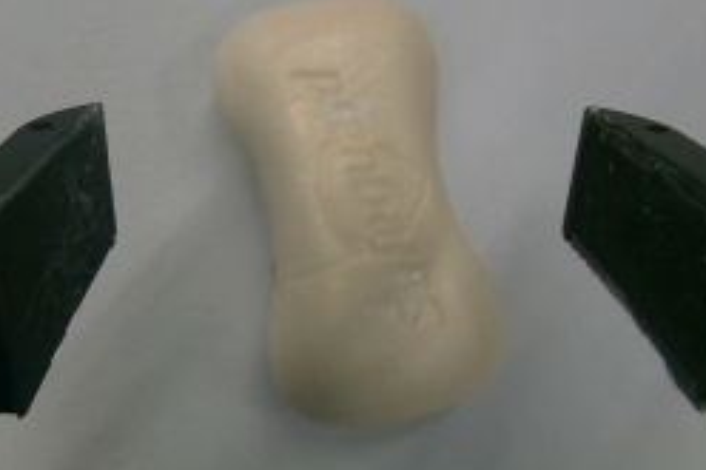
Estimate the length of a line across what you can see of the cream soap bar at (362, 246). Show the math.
Real size ~ 9.1 cm
Opposite edges: (302, 0), (405, 423)
Size in the image = sqrt((405 - 302)**2 + (423 - 0)**2) = 435 px
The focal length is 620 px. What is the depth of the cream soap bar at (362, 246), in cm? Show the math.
Distance = focal length * real size / size in the image = 620 * 9.1 / 435 = 13.0 cm
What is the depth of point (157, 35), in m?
0.156
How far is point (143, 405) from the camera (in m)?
0.142
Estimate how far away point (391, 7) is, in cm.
13.5
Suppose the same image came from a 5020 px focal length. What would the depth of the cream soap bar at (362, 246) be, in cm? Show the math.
Distance = focal length * real size / size in the image = 5020 * 9.1 / 435 = 105.0 cm
